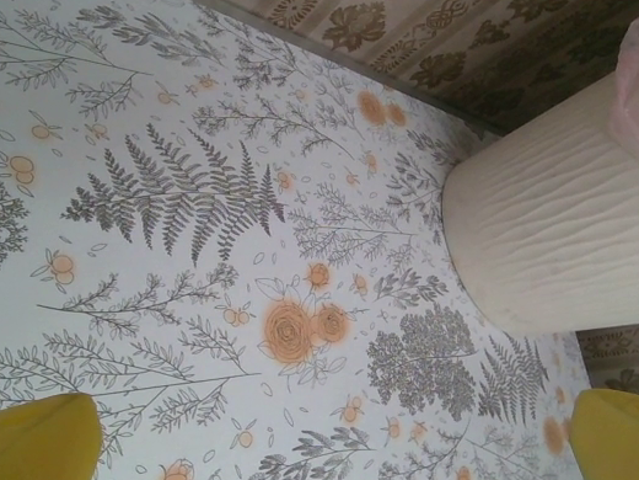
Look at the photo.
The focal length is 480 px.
Operator: Estimate the camera's range to pixel x=95, y=142. Reply in plain English.
Robot: Measured from the camera, pixel x=95, y=142 is 29.7 cm away.
Operator: What's the depth to pixel x=22, y=414? Reply in plain English.
Robot: Measured from the camera, pixel x=22, y=414 is 8.2 cm away.
Operator: Pixel x=121, y=309 — depth? Reply in plain English.
Robot: Along the camera's viewing axis, pixel x=121, y=309 is 27.5 cm out.
Operator: At what distance from the camera does pixel x=591, y=364 appear? Reply in plain English.
Robot: The distance between the lens and pixel x=591, y=364 is 69.1 cm.
